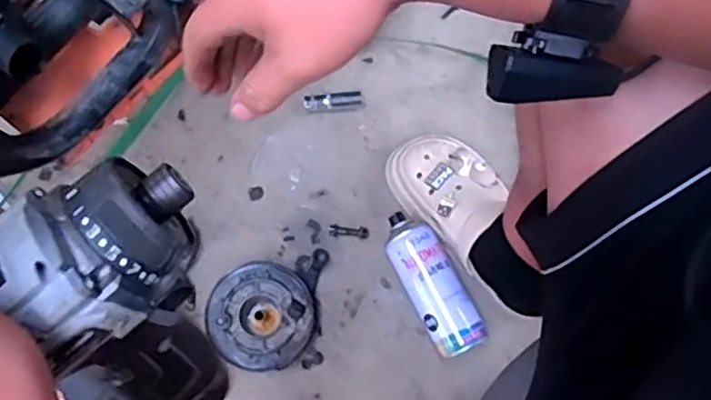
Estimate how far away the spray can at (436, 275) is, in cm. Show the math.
Opposite edges: (396, 211), (468, 350)
True size: about 19.5 cm
Apparent size = sqrt((468 - 396)^2 + (350 - 211)^2) = 157 px
Focal length: about 630 px
Distance from the camera = focal length * true size / apparent size = 630 * 19.5 / 157 = 78.2 cm
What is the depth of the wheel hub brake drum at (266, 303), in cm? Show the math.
Opposite edges: (204, 310), (318, 310)
True size: about 14.1 cm
Apparent size = 318 - 204 = 114 px
Distance from the camera = focal length * true size / apparent size = 630 * 14.1 / 114 = 77.9 cm
